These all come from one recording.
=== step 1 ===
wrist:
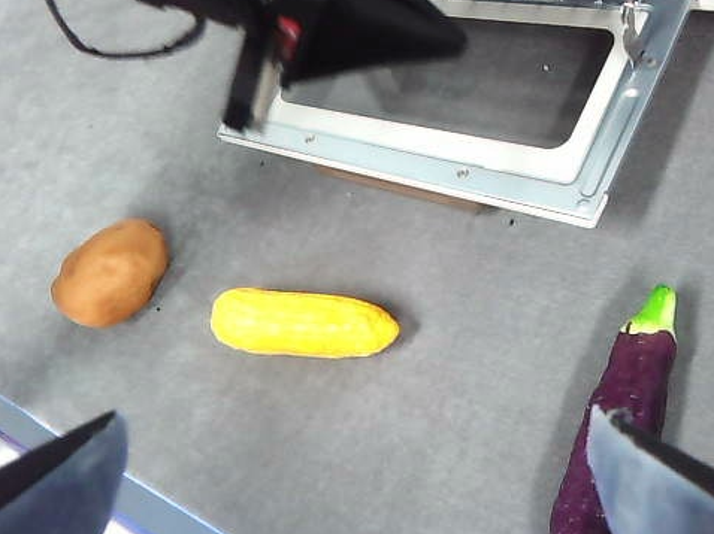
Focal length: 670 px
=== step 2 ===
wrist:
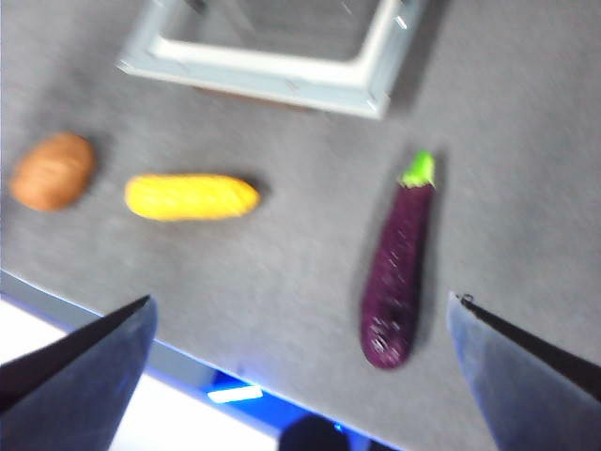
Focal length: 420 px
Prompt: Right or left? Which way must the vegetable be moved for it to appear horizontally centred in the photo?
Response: Left

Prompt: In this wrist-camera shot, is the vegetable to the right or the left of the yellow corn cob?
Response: Right

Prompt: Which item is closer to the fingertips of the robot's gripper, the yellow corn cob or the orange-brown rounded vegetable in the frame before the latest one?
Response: The yellow corn cob

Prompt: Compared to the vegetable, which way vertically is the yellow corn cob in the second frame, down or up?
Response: Up

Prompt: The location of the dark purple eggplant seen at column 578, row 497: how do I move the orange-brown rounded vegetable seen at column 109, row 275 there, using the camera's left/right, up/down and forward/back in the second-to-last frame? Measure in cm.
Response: Right: 29.1 cm, down: 11.4 cm, back: 16.7 cm

